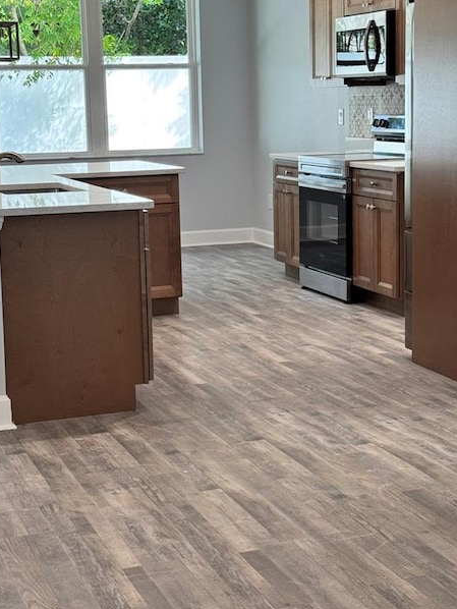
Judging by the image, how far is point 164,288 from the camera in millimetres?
6250

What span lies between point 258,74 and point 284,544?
22.5ft

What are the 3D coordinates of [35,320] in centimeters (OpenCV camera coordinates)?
(-79, 6, 415)

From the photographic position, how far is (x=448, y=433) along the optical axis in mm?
3931

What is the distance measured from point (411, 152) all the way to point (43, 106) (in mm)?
4704

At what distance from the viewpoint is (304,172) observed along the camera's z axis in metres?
6.91

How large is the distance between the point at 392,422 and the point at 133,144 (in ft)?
18.2

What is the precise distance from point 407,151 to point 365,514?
2.32 m

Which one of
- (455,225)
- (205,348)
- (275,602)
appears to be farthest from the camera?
(205,348)

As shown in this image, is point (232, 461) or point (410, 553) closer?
point (410, 553)

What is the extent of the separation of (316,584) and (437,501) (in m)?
0.70

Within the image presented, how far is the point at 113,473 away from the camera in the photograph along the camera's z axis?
3603mm

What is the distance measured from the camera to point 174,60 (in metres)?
9.11

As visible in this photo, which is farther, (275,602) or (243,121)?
(243,121)

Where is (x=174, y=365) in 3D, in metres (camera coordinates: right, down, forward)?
(-0.27, 0.30, 5.10)

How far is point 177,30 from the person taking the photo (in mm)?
9077

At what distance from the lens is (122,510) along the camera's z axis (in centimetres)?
325

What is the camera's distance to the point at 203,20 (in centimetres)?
907

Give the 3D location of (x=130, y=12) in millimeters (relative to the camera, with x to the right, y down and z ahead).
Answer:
(-860, -2565, 8901)

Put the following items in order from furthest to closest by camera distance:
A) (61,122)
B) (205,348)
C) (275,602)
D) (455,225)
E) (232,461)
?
(61,122)
(205,348)
(455,225)
(232,461)
(275,602)

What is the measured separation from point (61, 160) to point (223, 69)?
1.72 meters

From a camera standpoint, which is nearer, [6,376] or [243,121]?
[6,376]

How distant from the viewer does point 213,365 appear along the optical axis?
509cm
